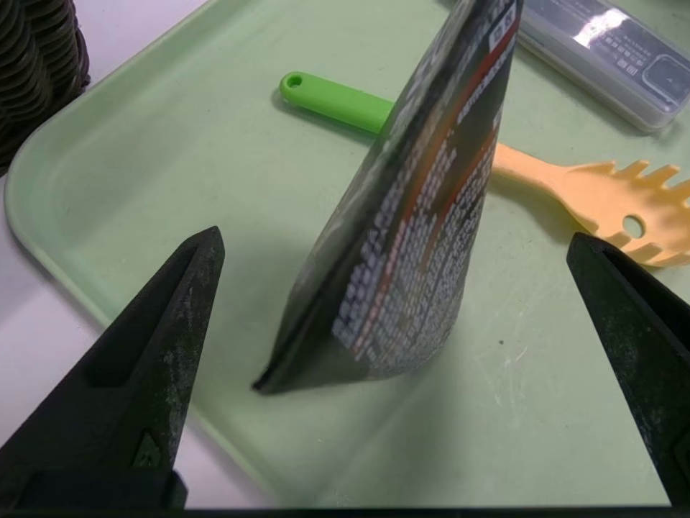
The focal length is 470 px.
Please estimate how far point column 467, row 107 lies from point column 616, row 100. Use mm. 157 mm.
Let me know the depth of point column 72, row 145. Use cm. 18.7 cm.
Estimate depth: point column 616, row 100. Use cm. 18.8 cm.
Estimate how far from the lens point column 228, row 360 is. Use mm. 163 mm.
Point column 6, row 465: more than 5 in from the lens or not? No.
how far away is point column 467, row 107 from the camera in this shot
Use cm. 7.1 cm.
